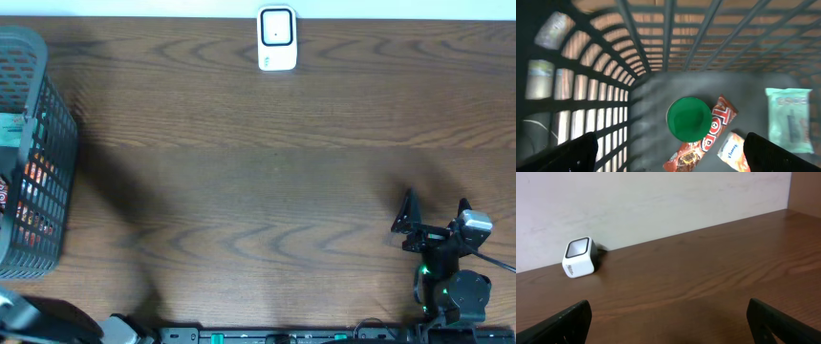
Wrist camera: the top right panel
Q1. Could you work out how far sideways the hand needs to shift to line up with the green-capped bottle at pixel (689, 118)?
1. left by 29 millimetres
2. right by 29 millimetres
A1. 2

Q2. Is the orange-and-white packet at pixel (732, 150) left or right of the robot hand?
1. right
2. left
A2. 1

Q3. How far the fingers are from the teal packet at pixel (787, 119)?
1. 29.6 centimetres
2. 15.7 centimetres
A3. 1

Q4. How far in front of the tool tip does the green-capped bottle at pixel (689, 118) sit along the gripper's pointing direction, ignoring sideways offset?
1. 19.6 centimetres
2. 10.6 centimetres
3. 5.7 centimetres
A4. 2

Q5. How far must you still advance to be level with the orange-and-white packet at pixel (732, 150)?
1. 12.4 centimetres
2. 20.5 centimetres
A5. 1

